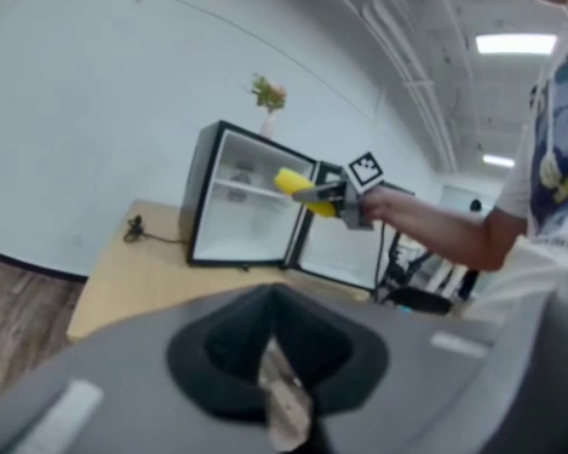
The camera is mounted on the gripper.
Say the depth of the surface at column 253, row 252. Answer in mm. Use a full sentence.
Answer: The surface at column 253, row 252 lies at roughly 758 millimetres from the camera.
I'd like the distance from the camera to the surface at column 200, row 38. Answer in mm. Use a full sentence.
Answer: The surface at column 200, row 38 is at a depth of 738 millimetres.
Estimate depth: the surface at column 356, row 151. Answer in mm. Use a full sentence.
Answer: The z-distance from the camera to the surface at column 356, row 151 is 1943 millimetres.
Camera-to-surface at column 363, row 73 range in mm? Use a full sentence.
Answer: The estimated depth of the surface at column 363, row 73 from the camera is 1641 millimetres.
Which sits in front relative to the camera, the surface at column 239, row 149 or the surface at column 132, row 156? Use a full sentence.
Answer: Between the surface at column 132, row 156 and the surface at column 239, row 149, the nearer to the camera turns out to be the surface at column 239, row 149.
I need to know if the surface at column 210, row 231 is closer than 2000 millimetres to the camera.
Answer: Yes.
